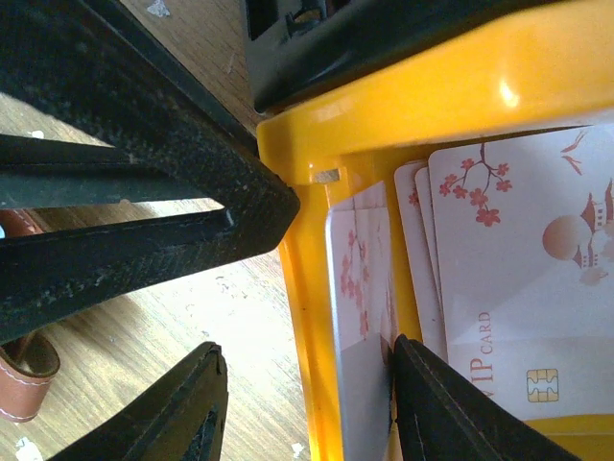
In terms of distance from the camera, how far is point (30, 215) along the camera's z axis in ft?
0.411

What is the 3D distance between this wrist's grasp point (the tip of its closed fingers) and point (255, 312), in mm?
43

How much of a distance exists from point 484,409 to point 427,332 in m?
0.055

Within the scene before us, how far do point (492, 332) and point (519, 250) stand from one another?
0.086 ft

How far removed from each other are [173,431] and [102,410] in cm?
11.8

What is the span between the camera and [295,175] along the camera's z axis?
0.250 feet

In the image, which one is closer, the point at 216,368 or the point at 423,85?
the point at 423,85

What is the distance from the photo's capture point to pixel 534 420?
4.60 inches

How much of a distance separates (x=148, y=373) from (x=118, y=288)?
98 millimetres

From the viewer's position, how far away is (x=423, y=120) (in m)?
0.046

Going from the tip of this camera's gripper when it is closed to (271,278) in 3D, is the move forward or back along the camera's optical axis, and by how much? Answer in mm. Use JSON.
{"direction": "forward", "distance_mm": 34}

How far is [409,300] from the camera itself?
0.115m

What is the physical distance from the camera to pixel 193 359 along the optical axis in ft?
0.263

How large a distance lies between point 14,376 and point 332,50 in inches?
5.07

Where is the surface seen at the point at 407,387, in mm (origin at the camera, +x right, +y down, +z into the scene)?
(23, 36, 86)

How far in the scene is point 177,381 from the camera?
7.1cm

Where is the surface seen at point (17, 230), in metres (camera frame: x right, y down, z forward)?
(-0.097, 0.000, 0.124)

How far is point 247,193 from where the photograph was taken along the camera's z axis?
0.225 feet

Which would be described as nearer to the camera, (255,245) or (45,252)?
(45,252)

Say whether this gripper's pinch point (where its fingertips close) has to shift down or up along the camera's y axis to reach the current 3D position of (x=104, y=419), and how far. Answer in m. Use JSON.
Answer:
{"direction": "down", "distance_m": 0.045}

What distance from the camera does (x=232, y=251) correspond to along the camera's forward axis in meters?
0.077

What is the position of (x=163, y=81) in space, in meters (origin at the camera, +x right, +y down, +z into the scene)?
(-0.019, -0.020, 0.050)

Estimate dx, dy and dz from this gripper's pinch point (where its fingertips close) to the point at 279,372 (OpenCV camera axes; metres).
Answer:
(-0.011, 0.018, 0.041)

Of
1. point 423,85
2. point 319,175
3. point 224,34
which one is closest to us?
point 423,85

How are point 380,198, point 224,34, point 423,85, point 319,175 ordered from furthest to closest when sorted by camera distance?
point 224,34 > point 380,198 > point 319,175 > point 423,85

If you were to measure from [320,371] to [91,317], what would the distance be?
0.339ft

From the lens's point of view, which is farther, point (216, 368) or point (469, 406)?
point (216, 368)
